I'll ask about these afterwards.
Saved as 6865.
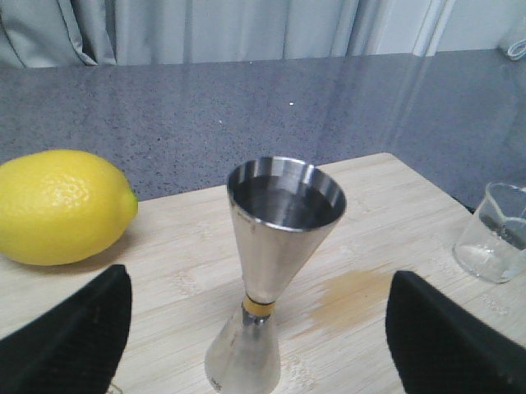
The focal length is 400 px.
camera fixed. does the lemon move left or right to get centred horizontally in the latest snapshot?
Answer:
right
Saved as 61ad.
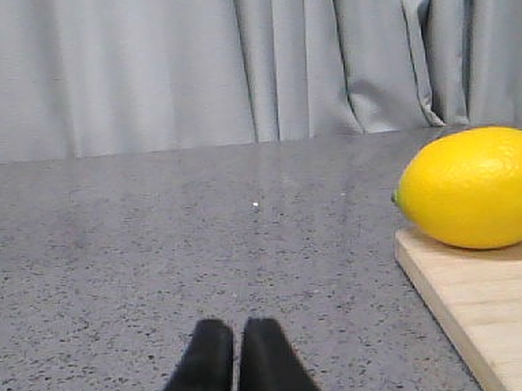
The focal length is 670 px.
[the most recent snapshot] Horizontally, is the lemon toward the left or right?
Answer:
right
